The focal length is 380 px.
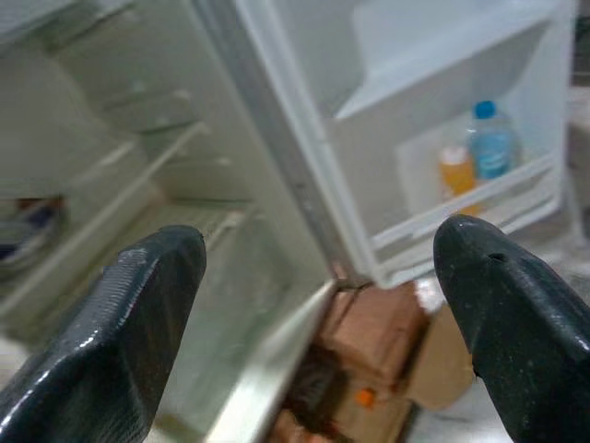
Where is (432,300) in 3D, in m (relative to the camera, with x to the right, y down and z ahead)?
(0.336, 0.198, 0.928)

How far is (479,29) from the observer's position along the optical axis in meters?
0.49

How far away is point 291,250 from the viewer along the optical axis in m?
0.75

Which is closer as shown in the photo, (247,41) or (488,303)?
(488,303)

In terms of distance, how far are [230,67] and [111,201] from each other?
25.8 cm

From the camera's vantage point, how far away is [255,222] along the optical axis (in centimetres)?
69.3

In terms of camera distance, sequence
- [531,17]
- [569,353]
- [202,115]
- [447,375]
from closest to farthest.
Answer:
[569,353], [531,17], [202,115], [447,375]

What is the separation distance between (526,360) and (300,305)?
70.0 centimetres

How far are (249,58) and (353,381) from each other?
2.299 feet

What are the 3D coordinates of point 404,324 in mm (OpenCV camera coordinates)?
(219, 214, 769)

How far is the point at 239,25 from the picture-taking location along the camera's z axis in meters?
0.45

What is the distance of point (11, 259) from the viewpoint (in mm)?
407

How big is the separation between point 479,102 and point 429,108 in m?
0.08

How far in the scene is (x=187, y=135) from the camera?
1.904 feet

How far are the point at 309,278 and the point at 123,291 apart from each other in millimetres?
727

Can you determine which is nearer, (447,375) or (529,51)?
(529,51)

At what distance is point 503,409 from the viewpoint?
7.4 cm

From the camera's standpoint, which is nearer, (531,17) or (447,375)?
(531,17)

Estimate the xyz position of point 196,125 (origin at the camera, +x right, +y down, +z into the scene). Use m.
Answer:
(-0.159, -0.150, 0.589)

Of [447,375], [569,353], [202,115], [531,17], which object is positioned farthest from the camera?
[447,375]

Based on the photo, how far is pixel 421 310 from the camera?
0.83 m

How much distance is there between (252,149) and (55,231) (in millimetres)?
286

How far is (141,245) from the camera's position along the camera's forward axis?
0.08 m
